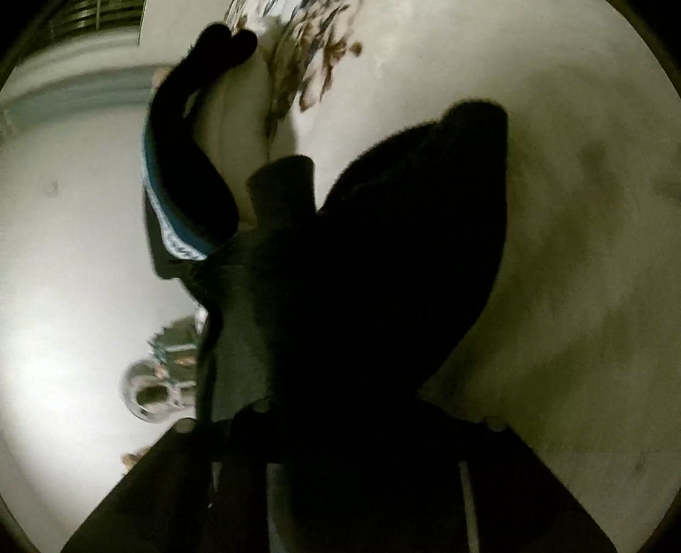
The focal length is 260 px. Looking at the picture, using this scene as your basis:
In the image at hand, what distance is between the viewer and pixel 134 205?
4.114 ft

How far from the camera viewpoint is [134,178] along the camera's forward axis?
122.6 centimetres

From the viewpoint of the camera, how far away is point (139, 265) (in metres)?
1.303
